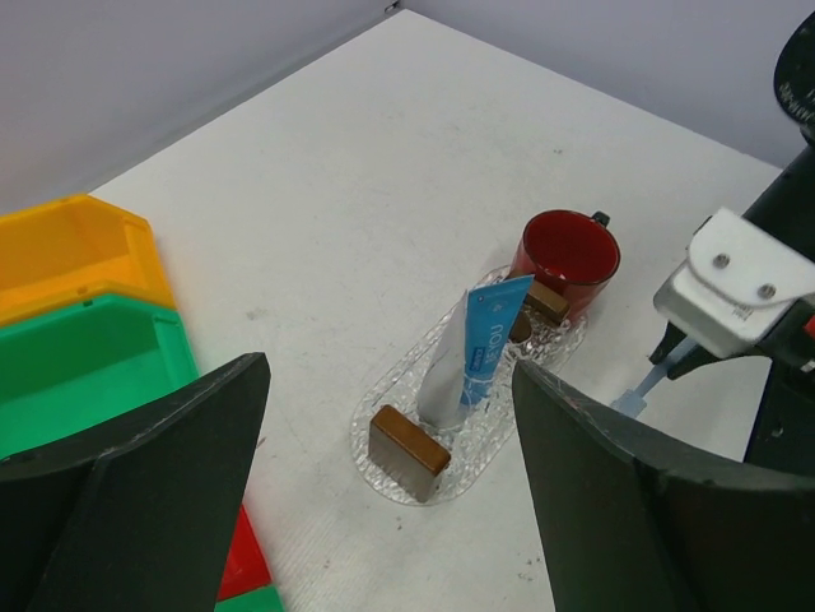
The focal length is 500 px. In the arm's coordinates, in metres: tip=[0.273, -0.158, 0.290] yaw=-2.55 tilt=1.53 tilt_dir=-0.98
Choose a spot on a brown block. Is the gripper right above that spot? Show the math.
Brown block: pixel (411, 458)
Spot straight below the gripper: (367, 558)
Gap right in the picture ≈ 0.025 m
Gap up in the picture ≈ 0.047 m
Picture right, in the arm's axes = (cos(yaw), sin(yaw)) = (cos(-2.55), sin(-2.55)) = (-0.830, -0.558)
Picture up, in the arm's axes = (-sin(yaw), cos(yaw)) = (0.558, -0.830)
Move = gap right · picture right + gap up · picture up = 0.025 · (-0.830, -0.558) + 0.047 · (0.558, -0.830) = (0.005, -0.053) m
Target = tip + move = (0.273, -0.158) + (0.005, -0.053) = (0.278, -0.211) m
Length of the move = √(0.005² + (-0.053)²) = 0.053 m
Lined up (within 0.02 m)? 0.053 ≥ 0.02, so no
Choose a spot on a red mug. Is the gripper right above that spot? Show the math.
Red mug: pixel (567, 247)
Spot straight below the gripper: (367, 558)
Gap right in the picture ≈ 0.180 m
Gap up in the picture ≈ 0.274 m
Picture right, in the arm's axes = (cos(yaw), sin(yaw)) = (cos(-2.55), sin(-2.55)) = (-0.830, -0.558)
Picture up, in the arm's axes = (-sin(yaw), cos(yaw)) = (0.558, -0.830)
Move = gap right · picture right + gap up · picture up = 0.180 · (-0.830, -0.558) + 0.274 · (0.558, -0.830) = (0.003, -0.328) m
Target = tip + move = (0.273, -0.158) + (0.003, -0.328) = (0.276, -0.486) m
Length of the move = √(0.003² + (-0.328)²) = 0.328 m
Lined up (within 0.02 m)? 0.328 ≥ 0.02, so no
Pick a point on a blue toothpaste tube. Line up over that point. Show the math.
Blue toothpaste tube: pixel (493, 305)
Spot straight below the gripper: (367, 558)
Gap right in the picture ≈ 0.071 m
Gap up in the picture ≈ 0.123 m
Picture right, in the arm's axes = (cos(yaw), sin(yaw)) = (cos(-2.55), sin(-2.55)) = (-0.830, -0.558)
Picture up, in the arm's axes = (-sin(yaw), cos(yaw)) = (0.558, -0.830)
Move = gap right · picture right + gap up · picture up = 0.071 · (-0.830, -0.558) + 0.123 · (0.558, -0.830) = (0.010, -0.142) m
Target = tip + move = (0.273, -0.158) + (0.010, -0.142) = (0.283, -0.300) m
Length of the move = √(0.010² + (-0.142)²) = 0.142 m
Lined up already (within 0.02 m)? 0.142 ≥ 0.02, so no
